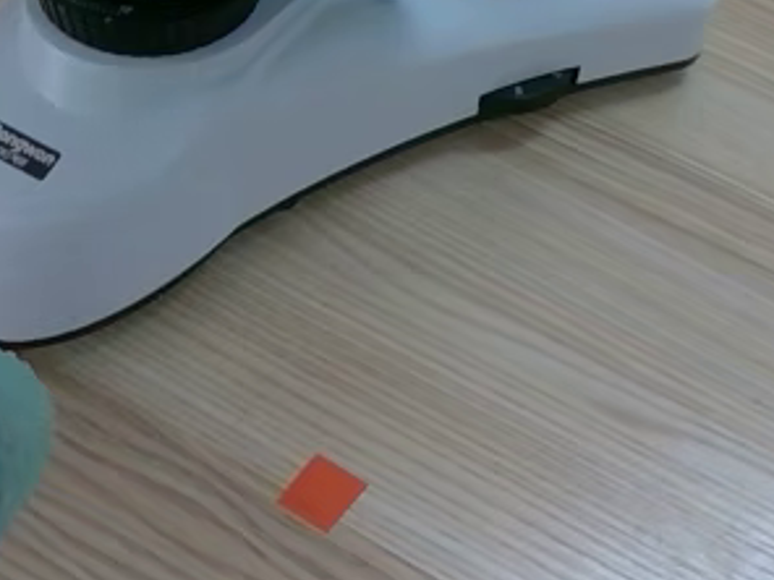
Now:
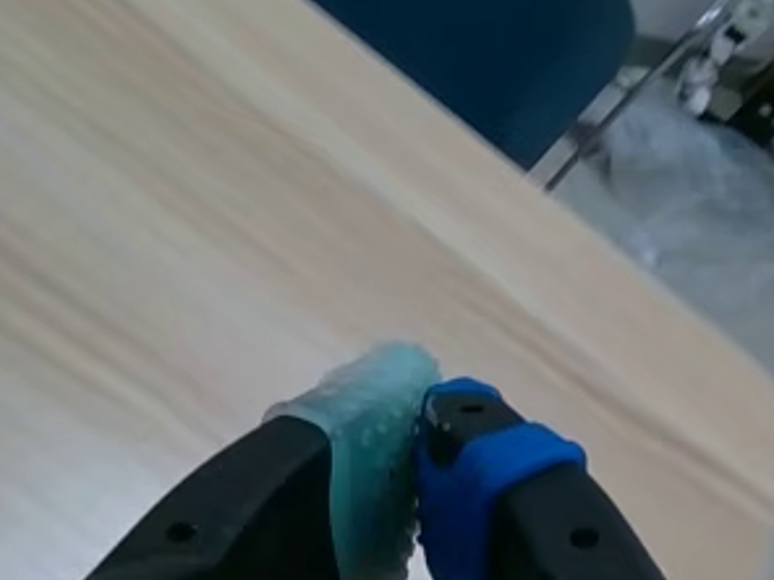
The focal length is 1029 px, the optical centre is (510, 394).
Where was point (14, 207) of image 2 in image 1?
out of view
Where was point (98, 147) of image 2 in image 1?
out of view
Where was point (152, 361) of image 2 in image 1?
out of view
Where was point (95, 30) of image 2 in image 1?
out of view
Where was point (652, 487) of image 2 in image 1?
out of view
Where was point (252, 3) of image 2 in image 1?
out of view
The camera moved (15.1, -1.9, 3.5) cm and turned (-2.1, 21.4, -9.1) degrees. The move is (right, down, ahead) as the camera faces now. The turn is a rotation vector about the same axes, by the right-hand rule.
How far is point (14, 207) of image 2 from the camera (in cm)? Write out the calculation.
Same point in image 1: out of view, so can't triangulate
Estimated depth ≈ 36.8 cm
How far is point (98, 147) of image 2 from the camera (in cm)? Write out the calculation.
Same point in image 1: out of view, so can't triangulate
Estimated depth ≈ 39.7 cm
